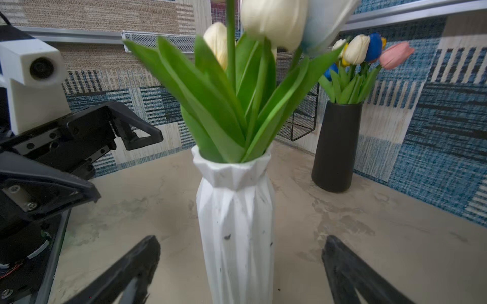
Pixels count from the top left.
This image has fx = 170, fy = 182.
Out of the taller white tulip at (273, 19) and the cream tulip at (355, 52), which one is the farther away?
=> The cream tulip is deeper.
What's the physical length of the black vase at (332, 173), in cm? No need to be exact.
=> Around 21 centimetres long.
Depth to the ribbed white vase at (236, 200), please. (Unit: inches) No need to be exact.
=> Looks like 5 inches.
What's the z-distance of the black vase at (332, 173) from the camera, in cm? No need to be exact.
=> About 43 centimetres from the camera.
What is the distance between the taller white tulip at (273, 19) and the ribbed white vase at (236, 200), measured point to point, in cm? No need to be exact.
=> Straight line: 11 centimetres.
